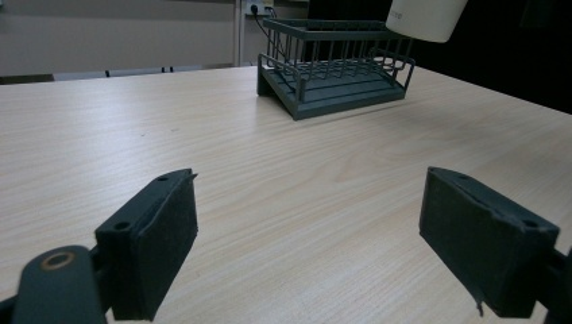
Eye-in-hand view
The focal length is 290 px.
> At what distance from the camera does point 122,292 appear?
About 0.065 meters
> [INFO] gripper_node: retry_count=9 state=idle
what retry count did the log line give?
9 retries
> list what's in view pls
A dark slatted rack, part of a pale cylindrical object, a light tabletop, two dark gripper fingers, and a wall outlet with a plug in the background.
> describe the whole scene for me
The view looks across a light tabletop between two dark gripper jaws. A dark rack sits toward the back of the table, with a pale rounded object partly cut off at the top of the frame above it. Behind the table there's a greyish wall on the left and a very dark area on the right.
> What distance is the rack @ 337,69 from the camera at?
About 0.495 meters
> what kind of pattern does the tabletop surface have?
It has a light wood-grain pattern with fine streaks.
